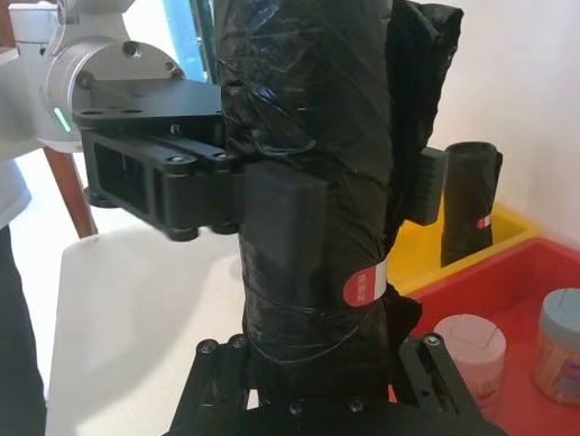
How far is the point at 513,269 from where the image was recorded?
1.379 ft

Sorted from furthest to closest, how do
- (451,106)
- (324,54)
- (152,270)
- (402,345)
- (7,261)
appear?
(7,261) → (152,270) → (451,106) → (402,345) → (324,54)

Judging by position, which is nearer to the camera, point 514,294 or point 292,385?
point 292,385

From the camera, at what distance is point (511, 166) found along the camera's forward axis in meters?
0.47

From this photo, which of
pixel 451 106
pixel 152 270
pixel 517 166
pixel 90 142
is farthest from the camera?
pixel 152 270

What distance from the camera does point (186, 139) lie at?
121 millimetres

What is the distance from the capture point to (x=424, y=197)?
12.5 cm

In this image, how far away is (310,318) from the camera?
0.391ft

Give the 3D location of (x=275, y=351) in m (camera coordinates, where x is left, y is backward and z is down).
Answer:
(0.004, -0.127, 0.038)

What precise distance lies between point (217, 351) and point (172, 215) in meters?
0.07

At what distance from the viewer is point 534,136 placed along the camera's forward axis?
433 mm

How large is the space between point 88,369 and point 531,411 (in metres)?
0.42

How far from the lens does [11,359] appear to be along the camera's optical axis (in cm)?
75.9

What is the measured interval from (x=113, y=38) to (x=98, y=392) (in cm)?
35.0

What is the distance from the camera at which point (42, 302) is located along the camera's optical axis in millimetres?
1682

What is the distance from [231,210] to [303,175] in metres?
0.03

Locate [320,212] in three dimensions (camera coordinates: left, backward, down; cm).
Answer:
(-0.7, -10.1, -0.1)

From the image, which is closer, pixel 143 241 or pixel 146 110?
pixel 146 110

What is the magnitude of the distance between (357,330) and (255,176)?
5.2 centimetres

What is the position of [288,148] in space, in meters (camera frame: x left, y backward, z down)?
(0.000, -0.106, -0.016)

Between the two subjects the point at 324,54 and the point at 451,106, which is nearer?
the point at 324,54

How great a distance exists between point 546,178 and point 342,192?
1.339 feet

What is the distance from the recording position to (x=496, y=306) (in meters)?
0.43
